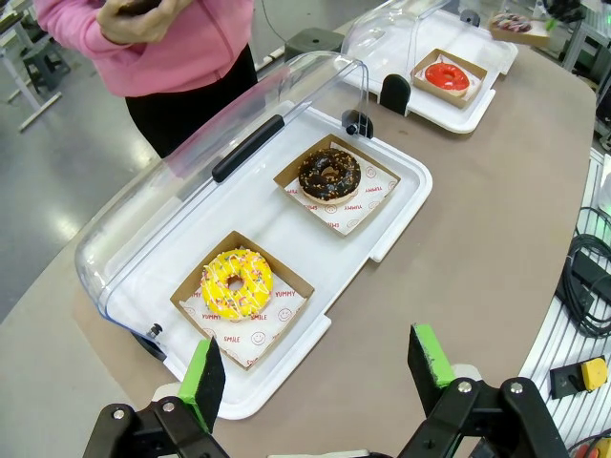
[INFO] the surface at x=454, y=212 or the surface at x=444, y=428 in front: The surface at x=444, y=428.
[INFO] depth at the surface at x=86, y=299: 46.7 centimeters.
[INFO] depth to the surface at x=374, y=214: 49.7 centimeters.
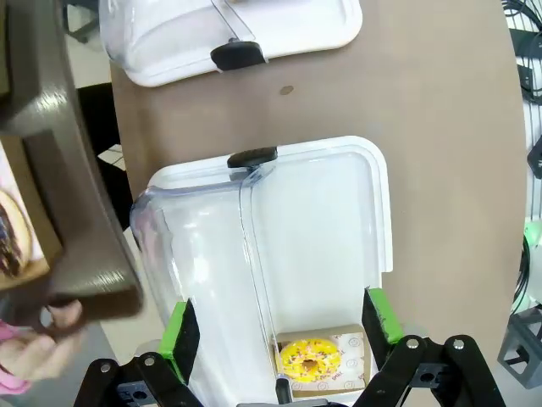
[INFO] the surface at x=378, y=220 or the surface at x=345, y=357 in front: The surface at x=378, y=220.
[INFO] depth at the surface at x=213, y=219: 40.3 centimeters.
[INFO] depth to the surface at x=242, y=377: 47.1 centimeters.
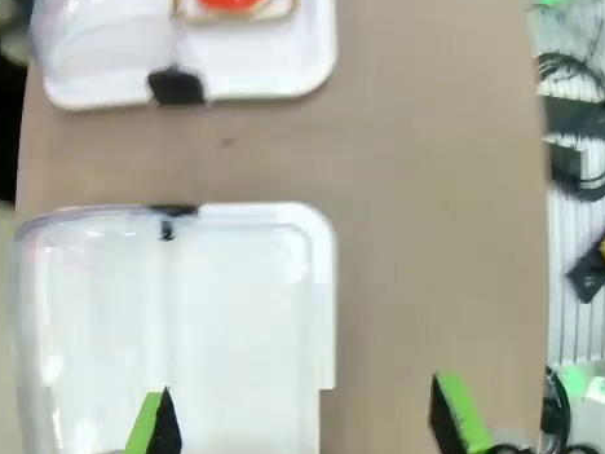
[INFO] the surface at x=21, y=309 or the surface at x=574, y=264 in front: The surface at x=21, y=309.
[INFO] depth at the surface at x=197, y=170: 46.4 centimeters.
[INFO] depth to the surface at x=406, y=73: 48.1 centimeters.
